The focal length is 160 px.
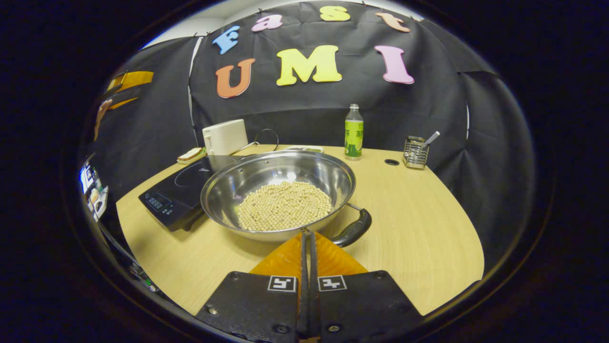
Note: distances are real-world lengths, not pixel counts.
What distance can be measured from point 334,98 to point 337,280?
791 millimetres

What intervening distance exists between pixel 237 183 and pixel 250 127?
63.9 cm

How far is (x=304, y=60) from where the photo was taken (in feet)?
2.002

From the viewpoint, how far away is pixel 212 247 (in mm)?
190

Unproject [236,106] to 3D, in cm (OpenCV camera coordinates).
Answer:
(-42.2, -47.4, 77.9)

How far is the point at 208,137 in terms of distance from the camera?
526mm

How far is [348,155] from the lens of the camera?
1.656 ft

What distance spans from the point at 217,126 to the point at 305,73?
0.542 meters

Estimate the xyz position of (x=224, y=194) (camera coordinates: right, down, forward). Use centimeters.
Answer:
(-16.2, 4.2, 27.3)

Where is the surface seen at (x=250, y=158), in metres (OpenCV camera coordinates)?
(-0.136, -0.046, 0.355)

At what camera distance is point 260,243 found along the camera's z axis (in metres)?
0.208

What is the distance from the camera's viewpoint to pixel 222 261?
0.550 ft

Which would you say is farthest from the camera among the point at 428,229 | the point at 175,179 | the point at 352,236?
the point at 175,179

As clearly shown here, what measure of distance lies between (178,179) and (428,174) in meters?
0.748

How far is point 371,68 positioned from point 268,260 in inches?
34.67

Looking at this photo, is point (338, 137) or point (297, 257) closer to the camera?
point (297, 257)

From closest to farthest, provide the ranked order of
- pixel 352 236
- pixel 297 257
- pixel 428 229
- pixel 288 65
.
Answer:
pixel 297 257 → pixel 352 236 → pixel 428 229 → pixel 288 65

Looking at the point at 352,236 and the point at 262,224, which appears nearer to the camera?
the point at 352,236

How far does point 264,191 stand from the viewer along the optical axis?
1.072 feet

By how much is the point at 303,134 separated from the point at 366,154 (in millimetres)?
371

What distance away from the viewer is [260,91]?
0.732 meters

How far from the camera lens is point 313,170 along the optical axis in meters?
0.349

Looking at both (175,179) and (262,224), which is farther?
(175,179)
